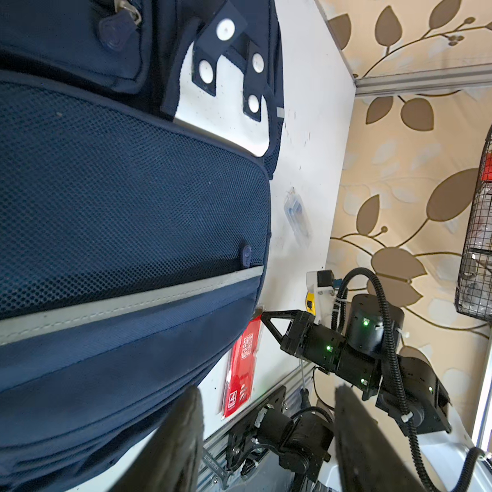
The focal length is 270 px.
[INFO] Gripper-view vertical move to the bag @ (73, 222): up
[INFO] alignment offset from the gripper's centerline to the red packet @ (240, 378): 4.9 centimetres left, 31.0 centimetres down
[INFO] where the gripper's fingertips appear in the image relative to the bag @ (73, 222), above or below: below
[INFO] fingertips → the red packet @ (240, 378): 41.0 centimetres
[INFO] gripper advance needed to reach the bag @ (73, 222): 6.1 centimetres
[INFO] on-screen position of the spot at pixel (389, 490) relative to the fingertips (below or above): below
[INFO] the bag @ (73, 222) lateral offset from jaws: 9.3 centimetres left
